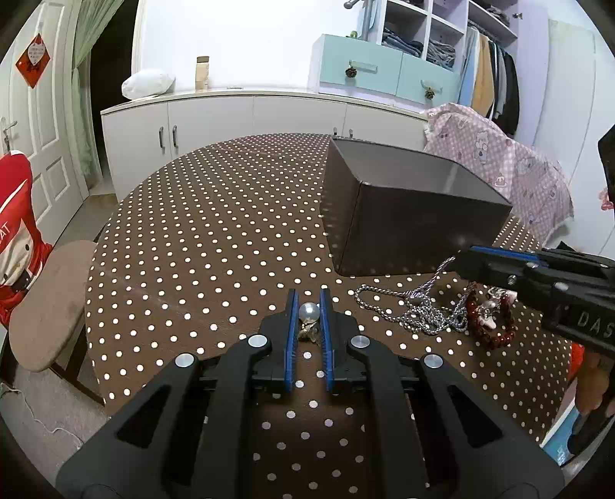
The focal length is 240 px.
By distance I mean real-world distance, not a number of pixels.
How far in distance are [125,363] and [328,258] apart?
0.490ft

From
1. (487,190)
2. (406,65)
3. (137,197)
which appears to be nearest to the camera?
(487,190)

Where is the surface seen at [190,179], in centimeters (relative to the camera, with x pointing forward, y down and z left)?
(24.7, -6.7, 13.9)

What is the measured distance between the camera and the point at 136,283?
12.4 centimetres

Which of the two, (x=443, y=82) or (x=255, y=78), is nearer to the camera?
(x=443, y=82)

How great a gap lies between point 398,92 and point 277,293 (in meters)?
1.15

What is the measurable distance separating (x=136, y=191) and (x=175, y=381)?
9.71 inches

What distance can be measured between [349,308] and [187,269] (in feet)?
0.35

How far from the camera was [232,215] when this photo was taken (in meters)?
0.20

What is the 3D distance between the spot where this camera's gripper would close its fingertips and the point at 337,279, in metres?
0.03

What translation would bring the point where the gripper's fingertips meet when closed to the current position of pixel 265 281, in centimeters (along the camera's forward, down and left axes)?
(1.4, -0.8, 2.7)

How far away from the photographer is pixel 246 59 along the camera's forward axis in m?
1.01

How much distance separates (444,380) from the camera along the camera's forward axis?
0.181 ft

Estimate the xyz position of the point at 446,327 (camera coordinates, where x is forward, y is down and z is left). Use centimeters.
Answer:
(12.6, 5.8, -8.8)

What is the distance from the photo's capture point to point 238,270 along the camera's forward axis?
0.489ft

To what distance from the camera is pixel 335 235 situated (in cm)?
16.2

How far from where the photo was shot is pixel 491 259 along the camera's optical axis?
0.10 metres

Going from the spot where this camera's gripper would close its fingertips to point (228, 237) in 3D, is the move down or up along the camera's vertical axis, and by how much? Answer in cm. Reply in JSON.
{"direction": "up", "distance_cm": 3.5}

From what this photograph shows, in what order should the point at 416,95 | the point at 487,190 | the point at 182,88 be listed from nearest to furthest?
the point at 487,190 → the point at 416,95 → the point at 182,88

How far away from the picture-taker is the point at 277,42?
97.0 centimetres

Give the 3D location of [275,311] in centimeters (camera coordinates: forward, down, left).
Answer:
(12.8, 4.1, 1.9)

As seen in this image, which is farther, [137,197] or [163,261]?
[137,197]

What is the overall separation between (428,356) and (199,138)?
104.8 cm

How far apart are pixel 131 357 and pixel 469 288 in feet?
0.71

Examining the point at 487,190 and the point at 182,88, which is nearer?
the point at 487,190

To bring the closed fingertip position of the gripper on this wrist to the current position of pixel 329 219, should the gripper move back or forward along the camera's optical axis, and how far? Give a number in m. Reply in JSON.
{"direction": "forward", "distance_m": 0.053}

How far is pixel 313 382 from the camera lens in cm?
9.7
